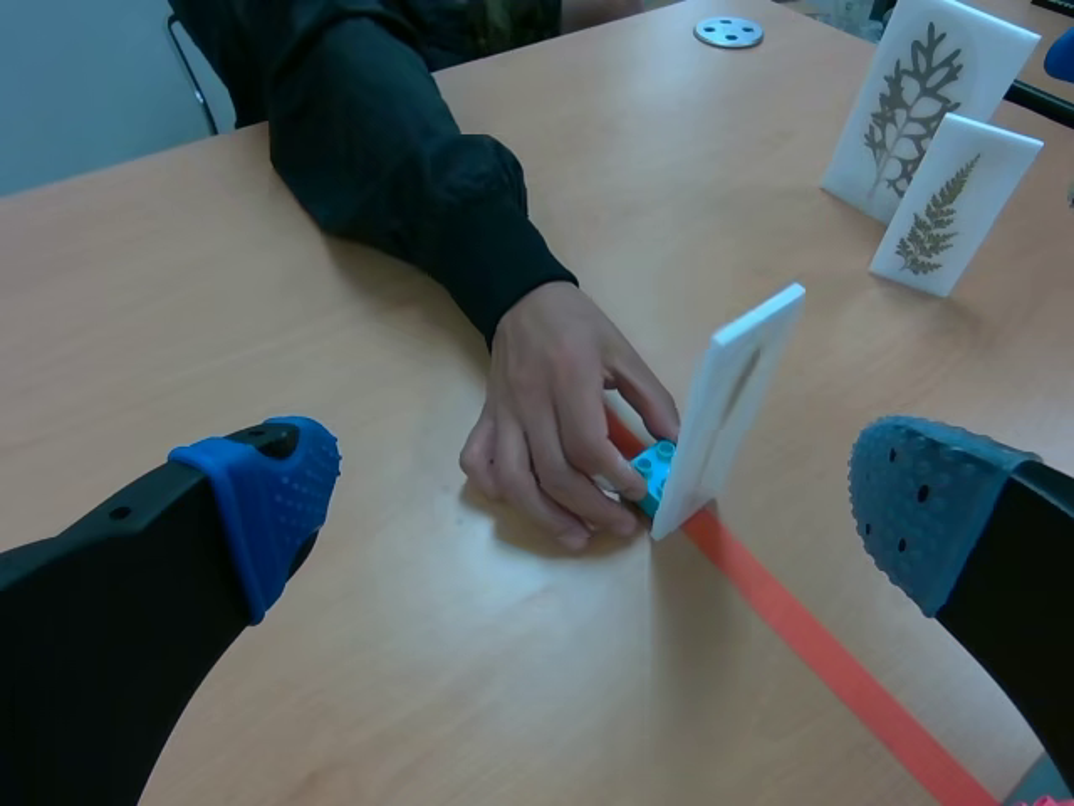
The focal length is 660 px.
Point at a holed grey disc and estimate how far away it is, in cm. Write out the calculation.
Location: (730, 31)
Edge pixels: (693, 33), (762, 33)
Apparent size = 762 - 693 = 69 px
Physical size ~ 7.8 cm
Depth = focal length * physical size / apparent size = 660 * 7.8 / 69 = 74.6 cm
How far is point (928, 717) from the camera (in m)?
0.281
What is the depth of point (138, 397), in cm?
38.2
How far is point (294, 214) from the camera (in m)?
0.494
